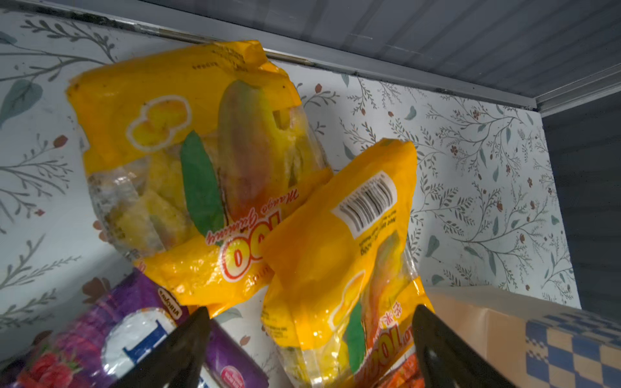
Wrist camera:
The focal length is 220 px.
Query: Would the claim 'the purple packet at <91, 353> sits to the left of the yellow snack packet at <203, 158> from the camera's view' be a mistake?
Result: no
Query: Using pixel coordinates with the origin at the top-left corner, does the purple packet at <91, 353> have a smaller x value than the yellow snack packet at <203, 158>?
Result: yes
